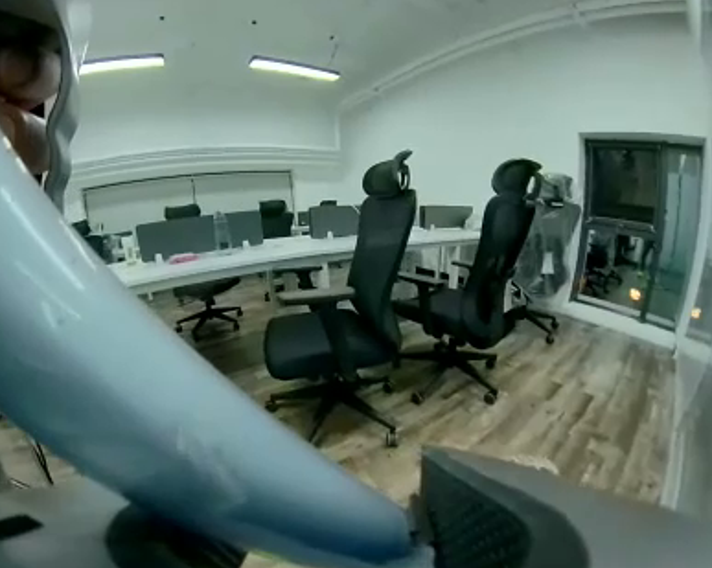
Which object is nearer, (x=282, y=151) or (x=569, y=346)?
(x=569, y=346)

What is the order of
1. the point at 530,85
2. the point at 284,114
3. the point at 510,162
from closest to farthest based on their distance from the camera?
the point at 510,162 < the point at 530,85 < the point at 284,114

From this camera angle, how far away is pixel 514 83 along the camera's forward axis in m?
2.485

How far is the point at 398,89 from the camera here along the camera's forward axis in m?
3.679

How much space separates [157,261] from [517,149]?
11.332ft

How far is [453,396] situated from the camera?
1.433m

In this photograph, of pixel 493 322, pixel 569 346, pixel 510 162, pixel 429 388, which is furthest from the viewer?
pixel 569 346

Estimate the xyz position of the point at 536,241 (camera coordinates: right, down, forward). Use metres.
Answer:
(1.320, -0.332, 1.865)

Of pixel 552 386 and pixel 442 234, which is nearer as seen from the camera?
pixel 552 386

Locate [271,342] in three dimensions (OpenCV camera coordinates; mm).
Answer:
(-363, 250, 1135)

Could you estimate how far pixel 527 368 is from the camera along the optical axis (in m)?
1.646

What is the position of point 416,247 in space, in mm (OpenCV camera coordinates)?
(408, -250, 1855)

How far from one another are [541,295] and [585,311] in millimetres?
1080

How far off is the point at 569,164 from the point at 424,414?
2746 mm

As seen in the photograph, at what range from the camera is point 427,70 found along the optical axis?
323.0cm

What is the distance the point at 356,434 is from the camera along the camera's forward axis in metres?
1.183

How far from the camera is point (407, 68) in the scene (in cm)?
328.2

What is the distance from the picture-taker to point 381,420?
44.68 inches

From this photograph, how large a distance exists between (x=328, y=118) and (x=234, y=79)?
5.625 ft

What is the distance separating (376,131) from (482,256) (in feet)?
12.730

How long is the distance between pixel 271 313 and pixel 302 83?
397.2cm

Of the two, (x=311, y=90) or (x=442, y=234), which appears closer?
(x=442, y=234)

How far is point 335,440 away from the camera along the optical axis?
1151mm
